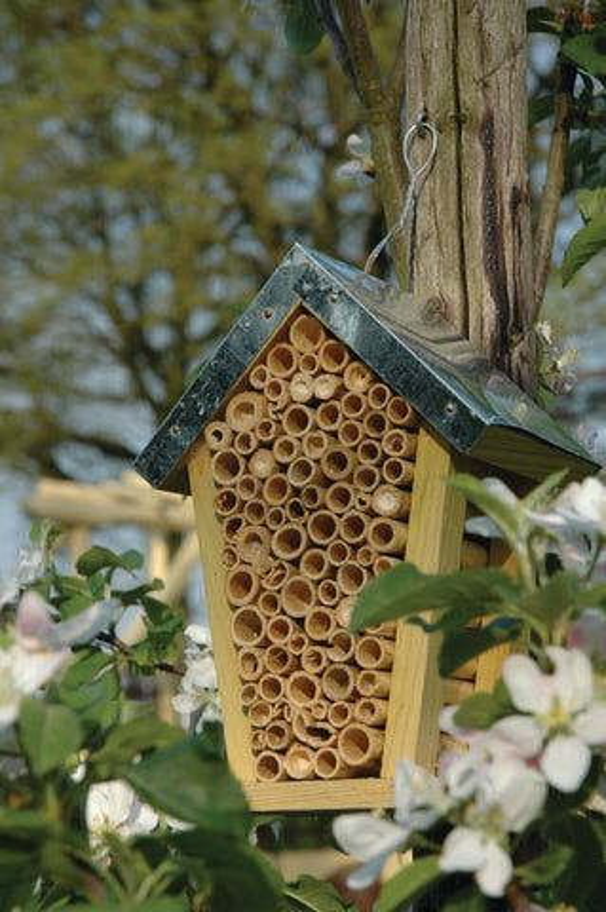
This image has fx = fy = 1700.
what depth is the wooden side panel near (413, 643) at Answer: 0.767 meters.
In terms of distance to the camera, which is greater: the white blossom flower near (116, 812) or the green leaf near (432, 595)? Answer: The white blossom flower.
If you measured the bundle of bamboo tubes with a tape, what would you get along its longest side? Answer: 0.219 meters.
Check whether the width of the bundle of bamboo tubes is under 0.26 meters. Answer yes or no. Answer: Yes.
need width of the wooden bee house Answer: 0.213 meters.
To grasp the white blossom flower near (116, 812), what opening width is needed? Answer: 0.036 meters.
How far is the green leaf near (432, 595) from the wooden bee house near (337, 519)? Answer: 0.153 meters.
